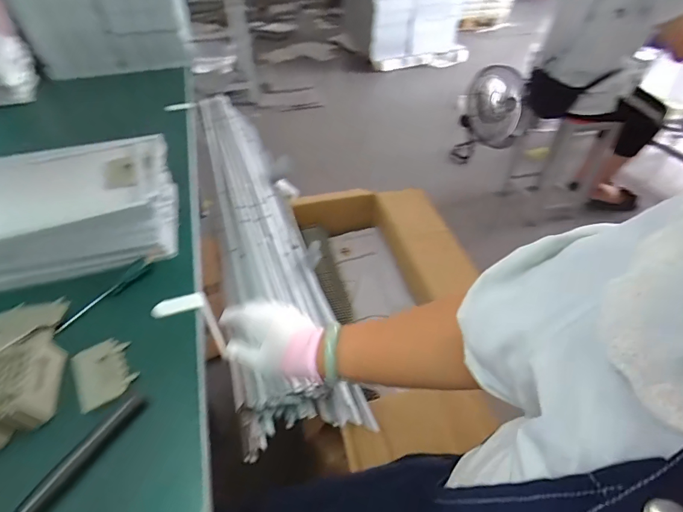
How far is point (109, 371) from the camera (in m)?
0.440
